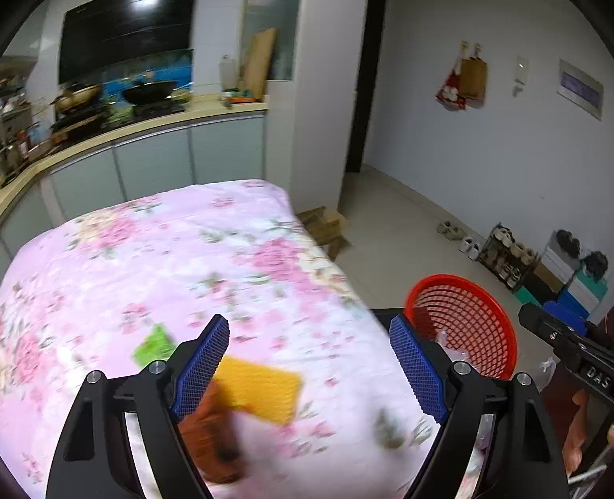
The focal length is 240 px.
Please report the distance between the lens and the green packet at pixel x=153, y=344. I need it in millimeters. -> 188
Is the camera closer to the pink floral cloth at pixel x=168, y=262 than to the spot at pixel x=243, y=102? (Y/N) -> Y
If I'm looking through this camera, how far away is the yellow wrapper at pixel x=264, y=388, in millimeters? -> 175
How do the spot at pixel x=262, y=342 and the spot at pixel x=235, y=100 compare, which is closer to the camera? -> spot at pixel x=262, y=342
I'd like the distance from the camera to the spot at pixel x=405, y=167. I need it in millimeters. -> 2066
